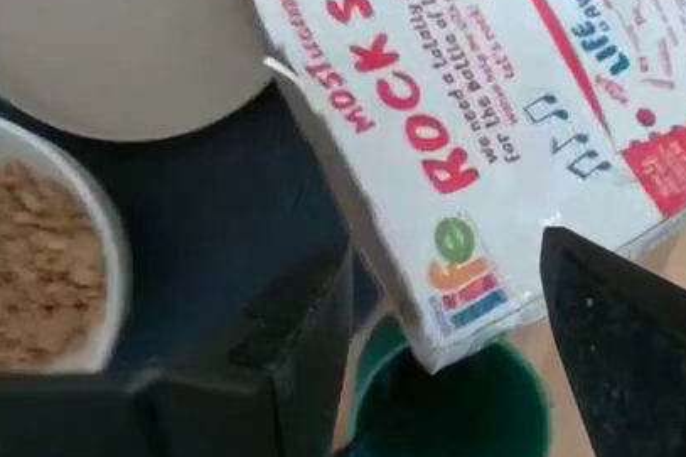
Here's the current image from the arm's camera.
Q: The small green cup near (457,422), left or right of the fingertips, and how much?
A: 0.023 meters to the right
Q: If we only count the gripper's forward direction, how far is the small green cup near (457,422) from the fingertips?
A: approximately 0.104 meters
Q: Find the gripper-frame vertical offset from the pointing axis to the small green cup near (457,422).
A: 0.147 meters down
